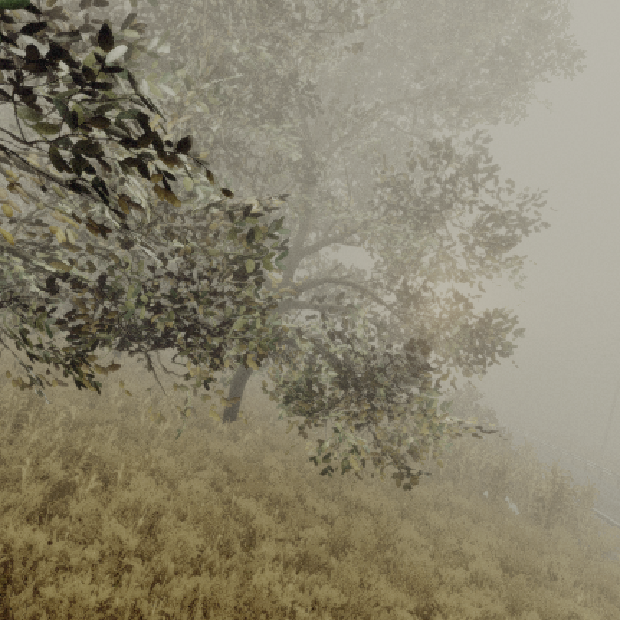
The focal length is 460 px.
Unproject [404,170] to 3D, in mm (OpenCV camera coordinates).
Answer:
(3666, -5350, 17067)

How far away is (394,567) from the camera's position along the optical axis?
27.3 feet

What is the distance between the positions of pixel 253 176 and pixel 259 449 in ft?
23.4

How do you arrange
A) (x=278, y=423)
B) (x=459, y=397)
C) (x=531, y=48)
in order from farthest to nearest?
(x=459, y=397) → (x=278, y=423) → (x=531, y=48)

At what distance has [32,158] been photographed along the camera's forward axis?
3144mm

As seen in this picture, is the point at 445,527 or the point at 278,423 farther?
the point at 278,423

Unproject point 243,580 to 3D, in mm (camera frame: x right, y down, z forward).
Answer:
(-827, 3474, 6247)

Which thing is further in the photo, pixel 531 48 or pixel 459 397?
pixel 459 397

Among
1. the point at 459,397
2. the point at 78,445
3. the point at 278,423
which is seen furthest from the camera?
the point at 459,397

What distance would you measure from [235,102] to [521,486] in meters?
15.5

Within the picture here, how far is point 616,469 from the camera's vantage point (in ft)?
110

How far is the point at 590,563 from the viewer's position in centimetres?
1143

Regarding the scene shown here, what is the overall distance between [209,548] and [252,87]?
26.8 ft

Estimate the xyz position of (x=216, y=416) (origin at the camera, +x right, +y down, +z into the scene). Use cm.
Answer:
(-146, 168, 758)

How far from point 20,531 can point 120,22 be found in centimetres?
844

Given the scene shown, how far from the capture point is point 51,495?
736 cm

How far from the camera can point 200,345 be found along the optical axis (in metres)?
7.42

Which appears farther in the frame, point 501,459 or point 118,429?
point 501,459

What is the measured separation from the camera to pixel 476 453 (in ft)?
53.8

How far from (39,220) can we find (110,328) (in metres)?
1.67

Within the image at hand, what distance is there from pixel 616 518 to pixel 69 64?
2270 centimetres

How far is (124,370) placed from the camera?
16396mm

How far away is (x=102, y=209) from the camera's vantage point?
2952 millimetres
